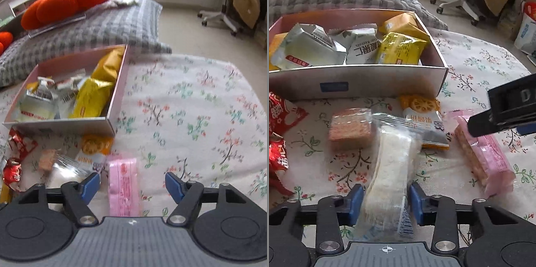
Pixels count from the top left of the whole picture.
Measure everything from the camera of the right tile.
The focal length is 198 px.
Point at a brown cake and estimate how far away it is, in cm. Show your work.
Position in the image: (351, 128)
Endpoints: (329, 130), (371, 127)
Apparent size = √((371 - 329)² + (130 - 127)²) = 42 px
True size ≈ 3.9 cm
Depth = focal length × true size / apparent size = 198 × 3.9 / 42 = 18.4 cm
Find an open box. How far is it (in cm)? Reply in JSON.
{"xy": [340, 83], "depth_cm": 20.3}
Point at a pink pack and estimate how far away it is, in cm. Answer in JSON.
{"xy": [485, 156], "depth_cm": 15.9}
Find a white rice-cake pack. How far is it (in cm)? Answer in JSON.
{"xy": [393, 169], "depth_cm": 14.1}
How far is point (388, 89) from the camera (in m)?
0.220
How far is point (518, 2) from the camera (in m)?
1.091
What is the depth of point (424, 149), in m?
0.193
